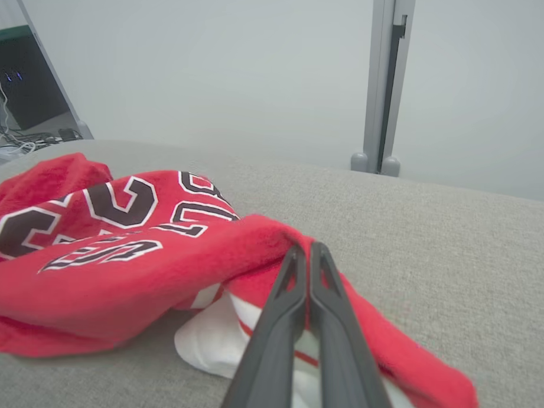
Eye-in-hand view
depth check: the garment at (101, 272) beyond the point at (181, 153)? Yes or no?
No.
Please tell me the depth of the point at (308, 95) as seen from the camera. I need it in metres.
It's about 0.665 m away.
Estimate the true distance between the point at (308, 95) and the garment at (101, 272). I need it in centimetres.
~61.3 cm
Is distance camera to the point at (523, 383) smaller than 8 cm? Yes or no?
No.
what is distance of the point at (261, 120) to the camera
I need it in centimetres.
Depth: 76.0 cm.
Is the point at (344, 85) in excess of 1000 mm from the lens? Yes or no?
No.
